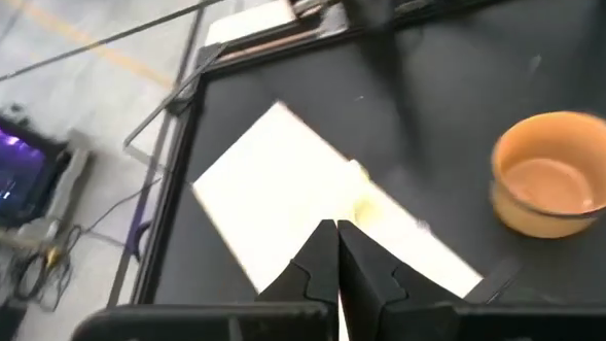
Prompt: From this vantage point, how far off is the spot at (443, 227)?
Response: 40 cm

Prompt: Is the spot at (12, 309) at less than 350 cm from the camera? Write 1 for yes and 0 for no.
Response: 1

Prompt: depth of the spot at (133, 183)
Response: 203 cm

